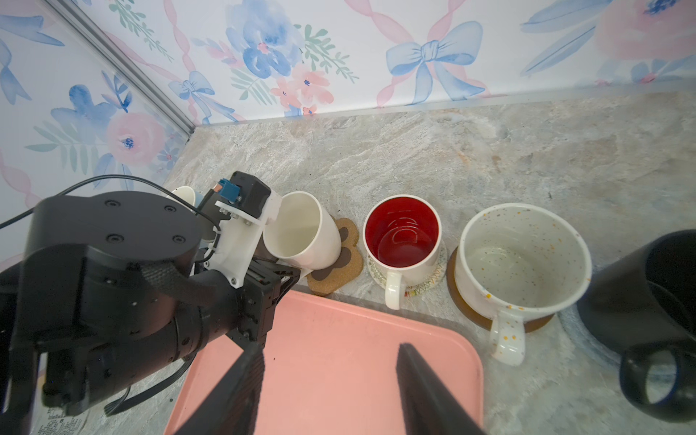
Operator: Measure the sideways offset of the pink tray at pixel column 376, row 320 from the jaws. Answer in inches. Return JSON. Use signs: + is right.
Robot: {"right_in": 2.5}
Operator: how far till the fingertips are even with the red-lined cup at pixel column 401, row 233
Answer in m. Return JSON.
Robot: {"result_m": 0.226}
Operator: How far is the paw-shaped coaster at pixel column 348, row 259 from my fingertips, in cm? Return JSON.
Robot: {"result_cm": 27.2}
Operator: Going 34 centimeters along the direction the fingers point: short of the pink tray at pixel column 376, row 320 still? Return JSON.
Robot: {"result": false}
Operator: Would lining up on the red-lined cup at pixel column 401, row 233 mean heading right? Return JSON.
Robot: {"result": true}
